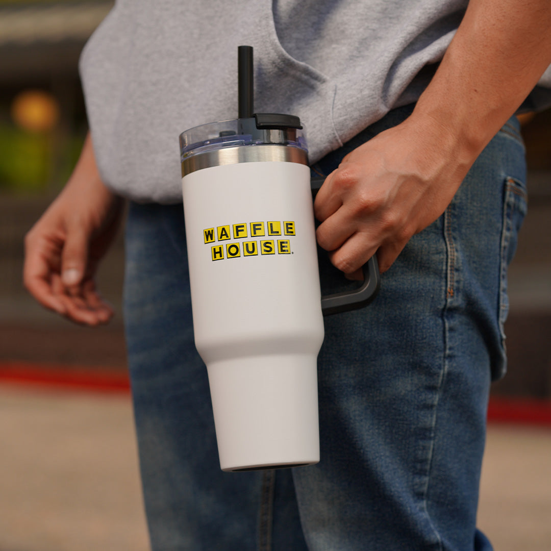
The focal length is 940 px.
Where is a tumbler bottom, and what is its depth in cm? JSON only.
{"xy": [266, 411], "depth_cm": 69.7}
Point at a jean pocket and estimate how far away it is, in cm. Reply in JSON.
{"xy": [510, 238], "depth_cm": 80.6}
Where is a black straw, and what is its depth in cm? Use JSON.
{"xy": [245, 81], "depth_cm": 72.9}
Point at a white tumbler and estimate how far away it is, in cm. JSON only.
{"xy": [257, 285], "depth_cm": 68.9}
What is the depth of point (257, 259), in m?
0.69
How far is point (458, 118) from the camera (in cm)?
70.5
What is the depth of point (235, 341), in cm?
69.6
